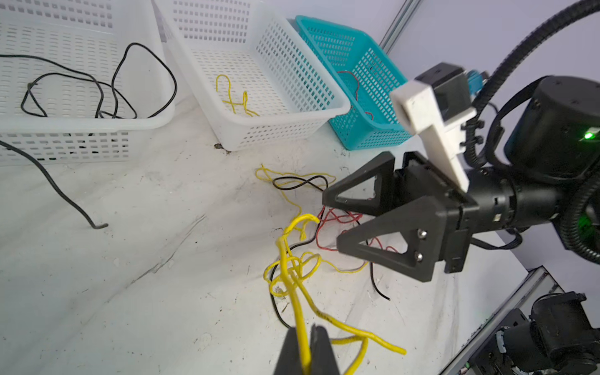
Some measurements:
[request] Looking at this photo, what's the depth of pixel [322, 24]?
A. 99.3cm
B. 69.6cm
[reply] B.
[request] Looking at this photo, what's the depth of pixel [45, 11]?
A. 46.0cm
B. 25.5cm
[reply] A.
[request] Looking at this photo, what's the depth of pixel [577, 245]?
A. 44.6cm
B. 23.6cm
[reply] B.
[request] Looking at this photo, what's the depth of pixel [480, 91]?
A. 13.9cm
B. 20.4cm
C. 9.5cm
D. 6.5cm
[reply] B.
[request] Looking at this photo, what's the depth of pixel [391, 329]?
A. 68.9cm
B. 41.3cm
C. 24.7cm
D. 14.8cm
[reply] B.
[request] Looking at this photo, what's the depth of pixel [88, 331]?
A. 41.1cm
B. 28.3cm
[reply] B.
